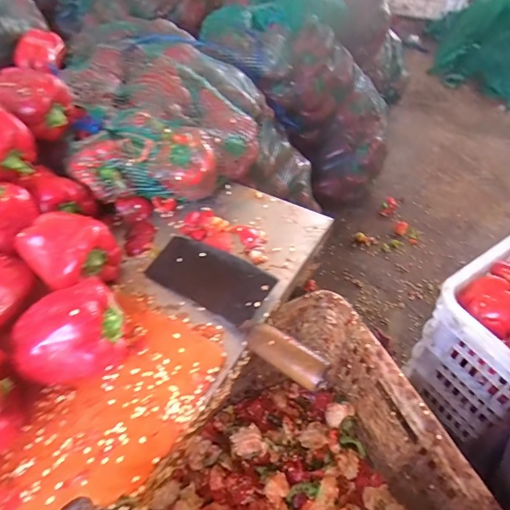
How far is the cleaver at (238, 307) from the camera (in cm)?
41.8
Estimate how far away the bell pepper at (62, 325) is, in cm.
36.6
